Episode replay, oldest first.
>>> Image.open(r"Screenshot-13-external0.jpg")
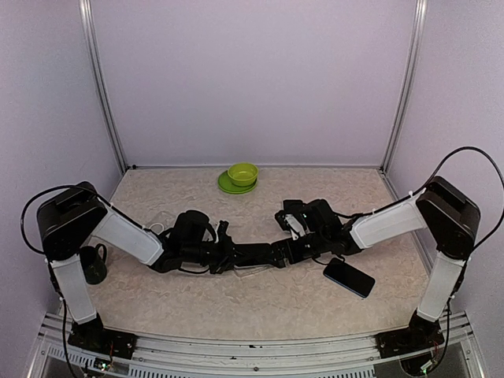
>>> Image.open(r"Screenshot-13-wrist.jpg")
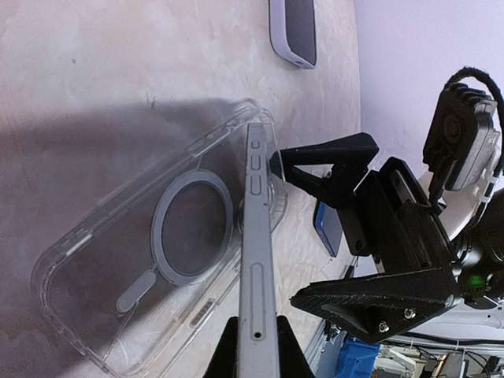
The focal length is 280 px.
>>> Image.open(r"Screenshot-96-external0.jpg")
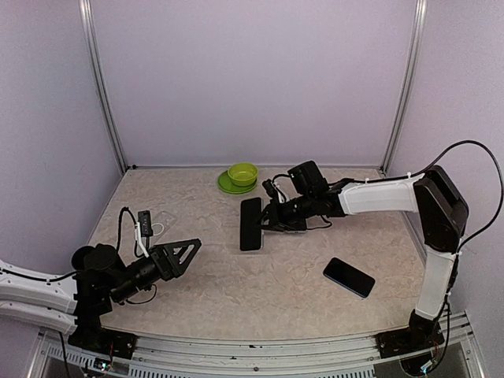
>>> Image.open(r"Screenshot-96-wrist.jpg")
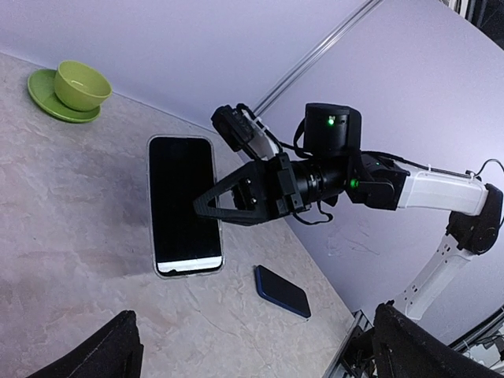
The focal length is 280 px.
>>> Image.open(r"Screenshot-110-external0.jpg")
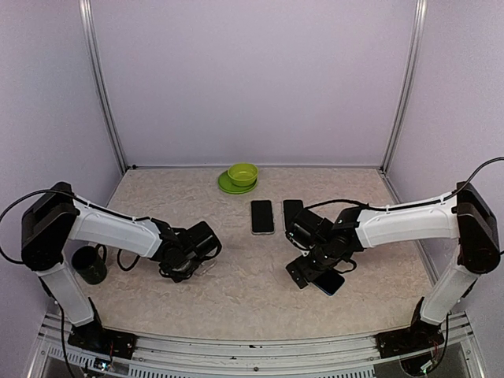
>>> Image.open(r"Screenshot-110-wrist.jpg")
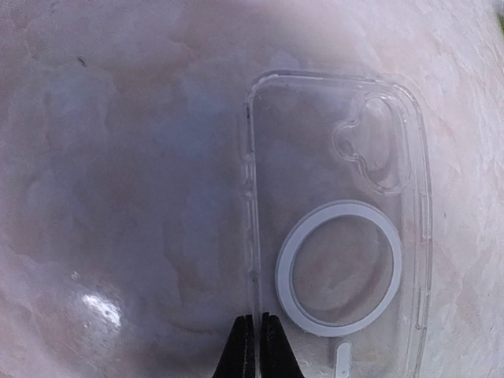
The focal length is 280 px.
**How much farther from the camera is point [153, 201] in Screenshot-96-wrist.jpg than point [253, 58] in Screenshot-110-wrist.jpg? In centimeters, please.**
16.2 centimeters

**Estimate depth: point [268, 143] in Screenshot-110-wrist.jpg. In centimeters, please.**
10.2 centimeters

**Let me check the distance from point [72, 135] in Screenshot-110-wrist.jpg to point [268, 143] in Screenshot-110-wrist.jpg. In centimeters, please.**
7.3 centimeters

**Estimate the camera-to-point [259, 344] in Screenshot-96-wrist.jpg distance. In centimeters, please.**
35.9 centimeters

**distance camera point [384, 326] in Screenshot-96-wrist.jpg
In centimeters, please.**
8.7 centimeters

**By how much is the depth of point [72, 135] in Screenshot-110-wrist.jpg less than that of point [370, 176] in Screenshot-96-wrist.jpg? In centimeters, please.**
23.5 centimeters

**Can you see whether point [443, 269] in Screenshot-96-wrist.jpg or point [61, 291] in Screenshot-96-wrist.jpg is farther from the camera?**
point [443, 269] in Screenshot-96-wrist.jpg

